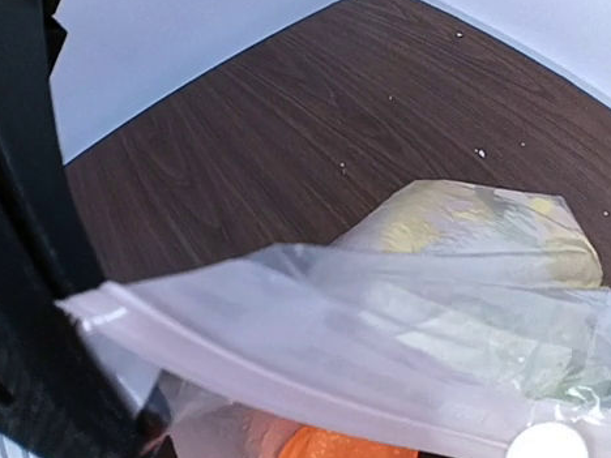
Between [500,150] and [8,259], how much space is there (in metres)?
0.445

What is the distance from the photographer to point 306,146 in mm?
467

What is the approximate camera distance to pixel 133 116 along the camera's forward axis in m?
0.573

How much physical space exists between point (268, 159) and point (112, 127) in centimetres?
28.7

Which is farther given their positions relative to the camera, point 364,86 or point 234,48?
point 234,48

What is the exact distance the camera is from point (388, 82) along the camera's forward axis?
1.632ft

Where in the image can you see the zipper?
[324, 406]

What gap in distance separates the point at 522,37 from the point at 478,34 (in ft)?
0.205

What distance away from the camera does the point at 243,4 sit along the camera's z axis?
1.968 ft

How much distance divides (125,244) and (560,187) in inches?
17.53

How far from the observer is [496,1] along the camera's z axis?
50.6cm

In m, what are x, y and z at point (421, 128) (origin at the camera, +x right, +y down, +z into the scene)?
(0.122, -0.105, 0.448)

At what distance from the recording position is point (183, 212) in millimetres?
453

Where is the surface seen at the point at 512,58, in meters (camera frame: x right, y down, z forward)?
(0.260, -0.211, 0.484)

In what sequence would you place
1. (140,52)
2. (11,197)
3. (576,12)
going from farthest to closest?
(140,52) > (576,12) > (11,197)

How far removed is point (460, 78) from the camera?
0.479m

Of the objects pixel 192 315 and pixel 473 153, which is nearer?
pixel 192 315

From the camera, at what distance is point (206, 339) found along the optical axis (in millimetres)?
46
